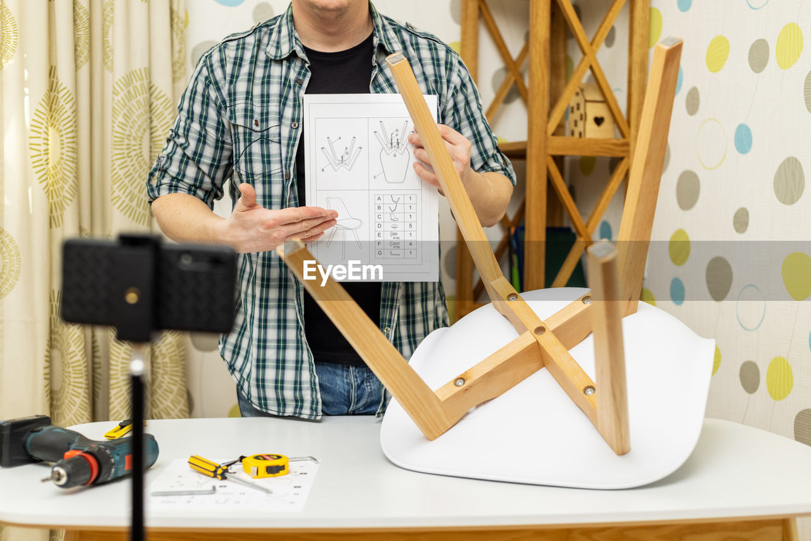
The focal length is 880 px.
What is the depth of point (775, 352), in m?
1.808
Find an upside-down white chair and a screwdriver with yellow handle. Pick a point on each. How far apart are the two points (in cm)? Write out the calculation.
Upside-down white chair: at (567, 333), depth ~ 128.6 cm
Screwdriver with yellow handle: at (220, 472), depth ~ 121.9 cm
Difference across the image ~ 52.9 cm
Depth difference = 128.6 - 121.9 = 6.7 cm
Total distance = sqrt(difference across the image**2 + depth difference**2) = sqrt(52.9**2 + 6.7**2) = 53.3 cm
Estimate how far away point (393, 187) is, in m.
1.523
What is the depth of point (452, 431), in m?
1.240
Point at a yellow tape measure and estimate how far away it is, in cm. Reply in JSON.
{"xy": [265, 465], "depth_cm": 122.2}
